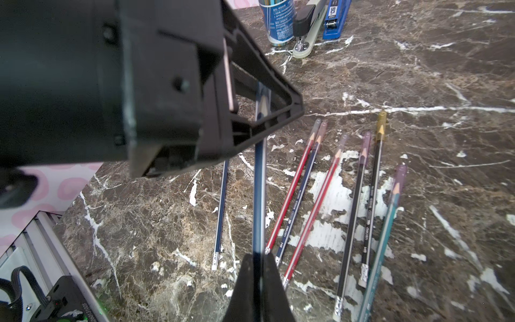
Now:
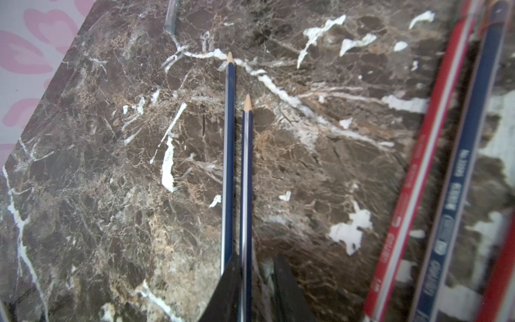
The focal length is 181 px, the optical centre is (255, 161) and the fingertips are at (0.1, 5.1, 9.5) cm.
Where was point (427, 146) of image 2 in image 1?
[293, 189]
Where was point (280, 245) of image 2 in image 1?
[241, 226]
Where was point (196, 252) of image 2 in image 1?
[204, 232]
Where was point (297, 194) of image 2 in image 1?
[249, 206]
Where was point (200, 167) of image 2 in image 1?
[209, 194]
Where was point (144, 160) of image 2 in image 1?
[180, 190]
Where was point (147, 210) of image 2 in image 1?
[180, 215]
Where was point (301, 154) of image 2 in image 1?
[253, 190]
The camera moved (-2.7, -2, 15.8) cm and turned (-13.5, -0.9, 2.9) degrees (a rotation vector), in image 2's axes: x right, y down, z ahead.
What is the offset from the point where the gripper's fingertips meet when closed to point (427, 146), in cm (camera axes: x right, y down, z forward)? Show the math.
Match in image 1: (293, 189)
Lens distortion: small
With the camera's turn undone = (293, 189) rotated by (13.5, 0.9, -2.9) degrees = (296, 144)
Shift in x = 296 − 427 = -131 px
Pixels from centre = 296 − 255 = 41 px
Depth = (focal length × move right − pixels from centre × move ahead) / shift = (181 × (-2.7) − 41 × 15.8) / (-131) = (-488.7 − 647.8) / (-131) = -1136.5 / (-131) = 8.7 cm
Right of the camera = (x − centre x) × depth / focal length = (427 − 255) × 8.7 / 181 = 8.3 cm
Down from the camera = (y − centre y) × depth / focal length = (146 − 161) × 8.7 / 181 = -0.7 cm
From the fingertips = (right, down, depth) − fingertips = (8.3, -0.7, 8.7) − (0.1, 5.1, 9.5) = (8.2, -5.8, -0.8) cm
Would the fingertips close on that exact spot? no
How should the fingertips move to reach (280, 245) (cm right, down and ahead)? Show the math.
Match in image 1: (241, 226)
Lens distortion: small
With the camera's turn undone = (241, 226) rotated by (13.5, 0.9, -2.9) degrees = (247, 181)
Shift in y = 181 − 245 = -64 px
Pixels from centre = 181 − 161 = 20 px
Depth = (focal length × move down − pixels from centre × move ahead) / shift = (181 × (-2) − 20 × 15.8) / (-64) = (-362 − 316) / (-64) = -678 / (-64) = 10.6 cm
Right of the camera ≈ 1.5 cm
Down from the camera ≈ 4.6 cm
From the fingertips = (right, down, depth) − fingertips = (1.5, 4.6, 10.6) − (0.1, 5.1, 9.5) = (1.4, -0.5, 1.1) cm
Would the fingertips close on that exact spot? maybe
